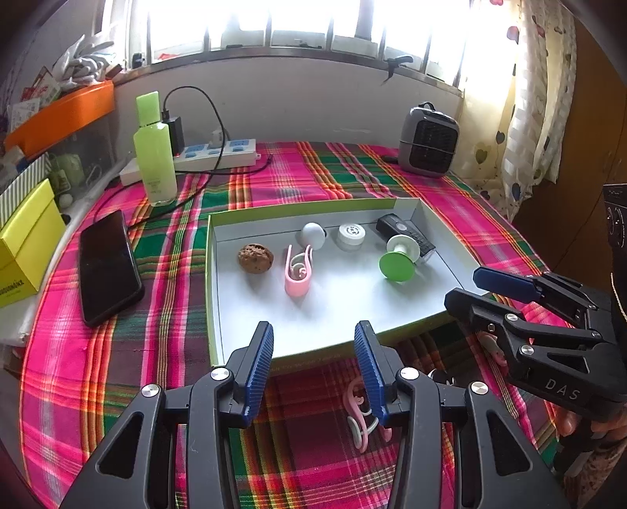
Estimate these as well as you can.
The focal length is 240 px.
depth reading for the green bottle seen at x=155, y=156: 0.227 meters
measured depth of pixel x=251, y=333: 0.169 meters
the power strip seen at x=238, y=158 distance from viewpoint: 0.350 meters
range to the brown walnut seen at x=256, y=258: 0.193 meters
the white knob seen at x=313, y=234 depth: 0.221 meters
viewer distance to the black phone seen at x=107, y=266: 0.182 meters
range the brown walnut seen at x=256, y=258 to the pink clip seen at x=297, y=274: 0.037 meters
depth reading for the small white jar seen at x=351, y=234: 0.229 meters
